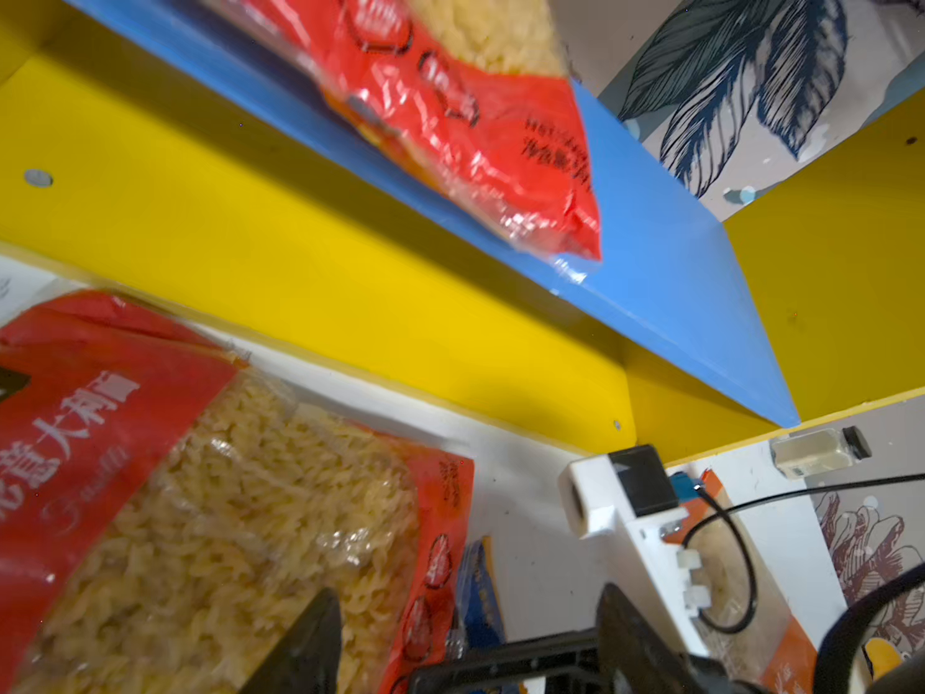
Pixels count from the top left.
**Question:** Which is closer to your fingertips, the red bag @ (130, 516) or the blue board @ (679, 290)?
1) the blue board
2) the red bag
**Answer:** 2)

